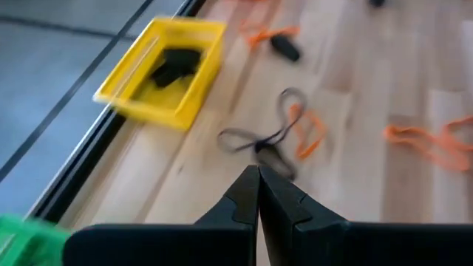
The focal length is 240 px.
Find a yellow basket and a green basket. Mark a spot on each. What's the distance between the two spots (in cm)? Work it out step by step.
Yellow basket: pixel (135, 69), depth ≈ 31.9 cm
Green basket: pixel (32, 239), depth ≈ 23.6 cm
Offset across the image ≈ 20.4 cm
Depth offset = 31.9 - 23.6 = 8.3 cm
Total distance = sqrt(offset across the image^2 + depth offset^2) = sqrt(20.4^2 + 8.3^2) = 22.0 cm
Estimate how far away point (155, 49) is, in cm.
34.6
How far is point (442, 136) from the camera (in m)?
0.26
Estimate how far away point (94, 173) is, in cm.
28.7
